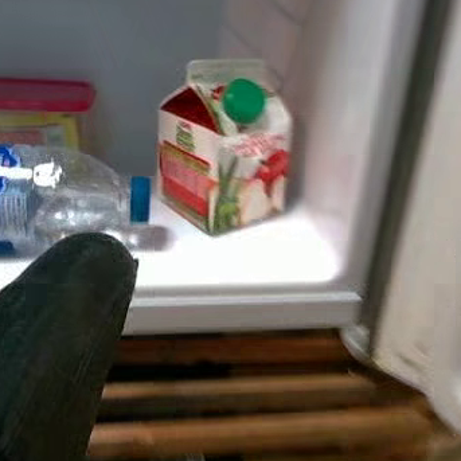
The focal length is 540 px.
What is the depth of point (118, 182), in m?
0.331
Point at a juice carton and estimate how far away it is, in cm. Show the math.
Pixel: (225, 128)
Endpoints: (225, 61), (225, 231)
Span in the image = 231 - 61 = 170 px
True span: about 11.3 cm
Distance from the camera = focal length * true span / span in the image = 540 * 11.3 / 170 = 35.9 cm
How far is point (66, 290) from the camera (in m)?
0.074
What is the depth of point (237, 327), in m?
0.327
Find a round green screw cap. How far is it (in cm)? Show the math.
Pixel: (242, 94)
Endpoints: (244, 78), (244, 124)
Span in the image = 124 - 78 = 46 px
True span: about 3.0 cm
Distance from the camera = focal length * true span / span in the image = 540 * 3.0 / 46 = 35.2 cm
